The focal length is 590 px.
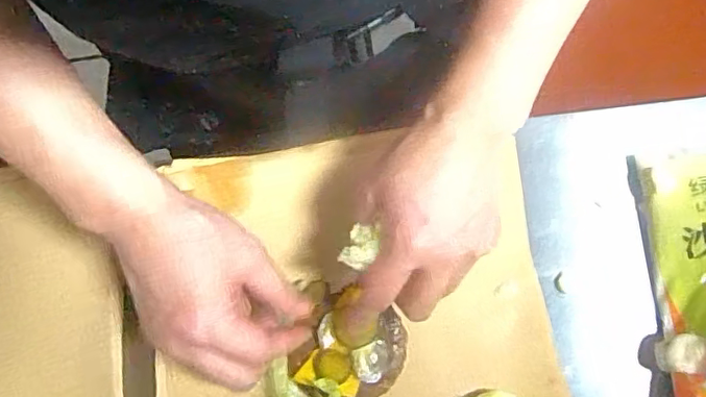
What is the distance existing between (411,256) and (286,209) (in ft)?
0.548

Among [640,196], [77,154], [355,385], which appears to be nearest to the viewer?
[77,154]

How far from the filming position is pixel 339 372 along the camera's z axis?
1.428ft

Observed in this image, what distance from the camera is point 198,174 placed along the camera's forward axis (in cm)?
52.6

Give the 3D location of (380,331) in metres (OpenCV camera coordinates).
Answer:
(0.021, 0.099, 0.439)

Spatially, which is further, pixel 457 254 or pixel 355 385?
pixel 355 385

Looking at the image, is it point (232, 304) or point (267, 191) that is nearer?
point (232, 304)

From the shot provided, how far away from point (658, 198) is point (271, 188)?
326 mm

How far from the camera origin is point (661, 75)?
154.8 cm

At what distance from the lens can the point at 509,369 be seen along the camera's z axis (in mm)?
452

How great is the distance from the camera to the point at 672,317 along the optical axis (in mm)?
450

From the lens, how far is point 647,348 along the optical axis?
47.1 cm

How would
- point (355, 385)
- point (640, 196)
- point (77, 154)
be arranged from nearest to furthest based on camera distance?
point (77, 154)
point (355, 385)
point (640, 196)

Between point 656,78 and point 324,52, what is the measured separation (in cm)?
146.9

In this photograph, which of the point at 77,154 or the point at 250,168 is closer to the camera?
the point at 77,154

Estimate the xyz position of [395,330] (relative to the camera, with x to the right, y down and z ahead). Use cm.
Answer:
(3.3, 10.1, 44.8)

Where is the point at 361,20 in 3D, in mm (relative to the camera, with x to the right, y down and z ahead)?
(5, -109, 359)

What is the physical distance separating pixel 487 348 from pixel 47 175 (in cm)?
33.1

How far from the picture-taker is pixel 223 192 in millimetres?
525

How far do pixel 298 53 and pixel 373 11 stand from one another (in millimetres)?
57

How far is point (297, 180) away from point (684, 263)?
32.3 centimetres

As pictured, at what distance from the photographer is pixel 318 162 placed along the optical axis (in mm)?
506

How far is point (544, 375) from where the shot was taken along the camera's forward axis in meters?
0.450
